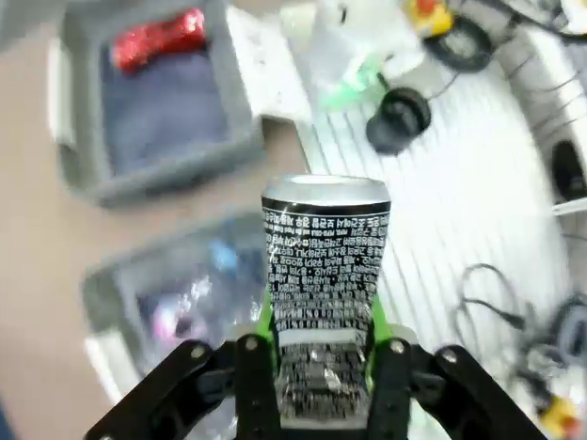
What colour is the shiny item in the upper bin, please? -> The shiny item is red.
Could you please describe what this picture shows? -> A gripper holds a dark can with white printed text above a blurry scene with two grey bins, a white ridged surface and assorted items.
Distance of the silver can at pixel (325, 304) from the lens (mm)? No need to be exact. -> 118
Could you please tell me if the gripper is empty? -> No, it isn't.
